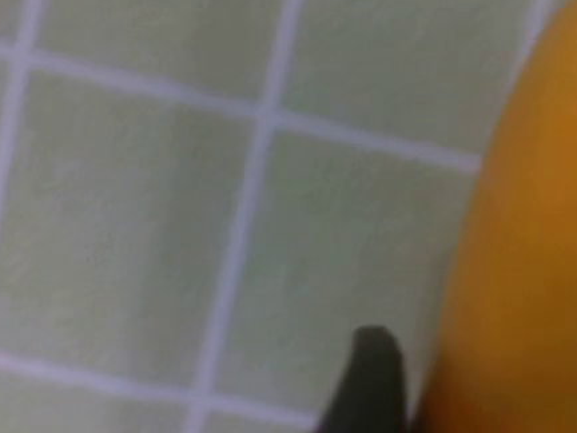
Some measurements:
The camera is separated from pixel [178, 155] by 15.4 cm.
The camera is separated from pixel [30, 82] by 15.2 cm.
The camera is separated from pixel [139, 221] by 15.5 cm.
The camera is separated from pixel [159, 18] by 15.2 cm.
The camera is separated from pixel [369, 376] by 9.7 cm.
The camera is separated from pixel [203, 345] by 15.7 cm.
